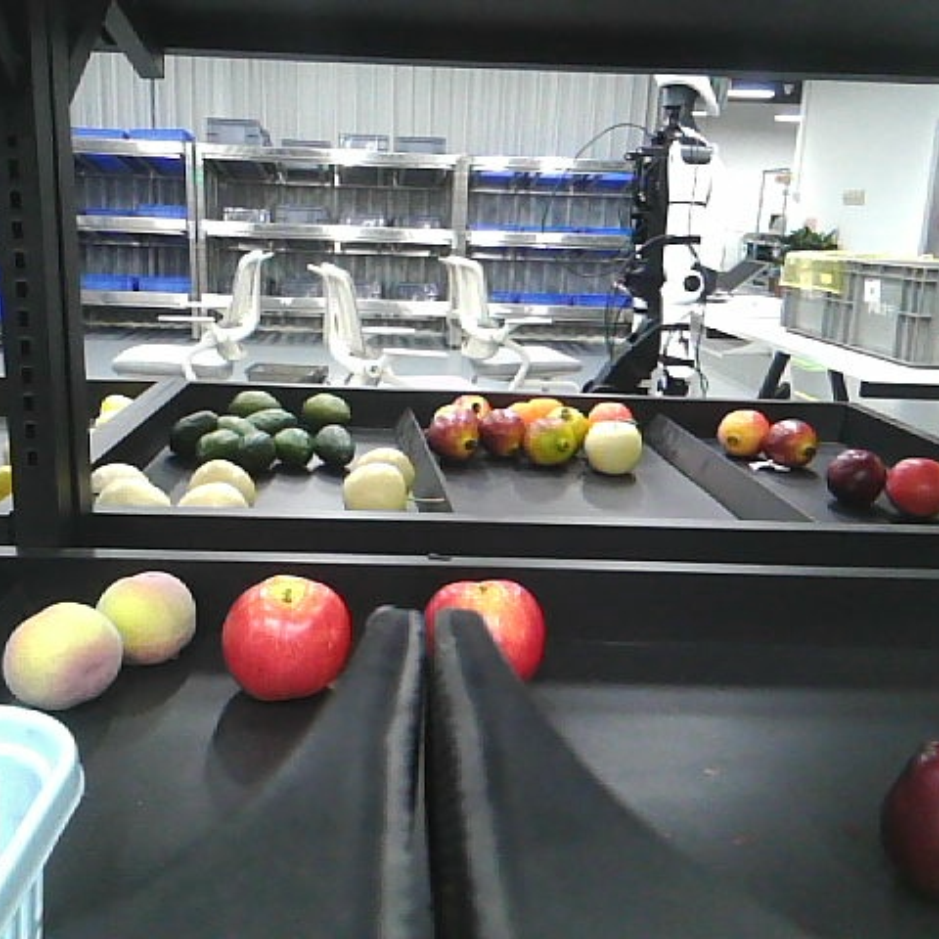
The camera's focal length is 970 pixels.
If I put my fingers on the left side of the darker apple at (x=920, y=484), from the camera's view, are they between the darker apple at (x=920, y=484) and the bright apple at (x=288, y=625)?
Yes.
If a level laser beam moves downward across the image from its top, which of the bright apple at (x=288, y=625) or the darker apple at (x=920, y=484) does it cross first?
The darker apple.
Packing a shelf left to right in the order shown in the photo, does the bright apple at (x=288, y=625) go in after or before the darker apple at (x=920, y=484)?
Before.
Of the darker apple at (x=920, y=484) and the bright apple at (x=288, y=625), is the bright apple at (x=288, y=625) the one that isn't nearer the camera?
No.
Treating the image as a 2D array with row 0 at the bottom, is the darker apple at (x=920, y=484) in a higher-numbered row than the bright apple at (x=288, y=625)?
Yes.
